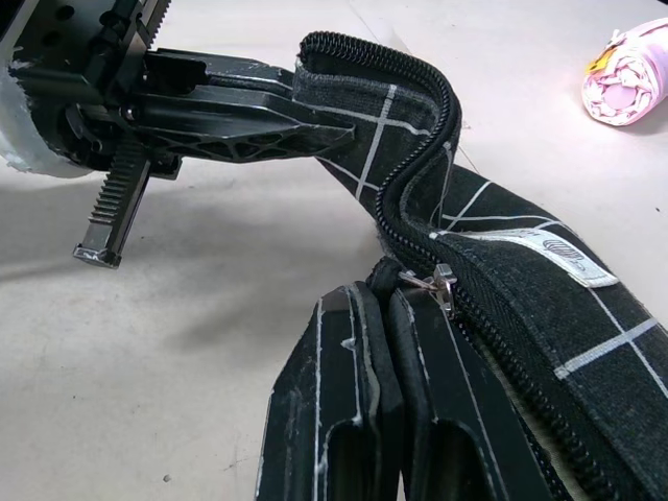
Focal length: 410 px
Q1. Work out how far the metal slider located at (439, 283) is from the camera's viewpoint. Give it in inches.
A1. It's 3.4 inches away.

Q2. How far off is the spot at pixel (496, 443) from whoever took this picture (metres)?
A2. 0.055 metres, roughly.

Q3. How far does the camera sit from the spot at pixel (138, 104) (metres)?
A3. Maybe 0.129 metres.

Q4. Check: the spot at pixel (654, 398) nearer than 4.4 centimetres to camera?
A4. No

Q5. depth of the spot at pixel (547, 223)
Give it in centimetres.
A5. The depth is 10.7 centimetres.

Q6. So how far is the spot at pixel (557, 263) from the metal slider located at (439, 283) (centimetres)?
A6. The distance is about 2.8 centimetres.

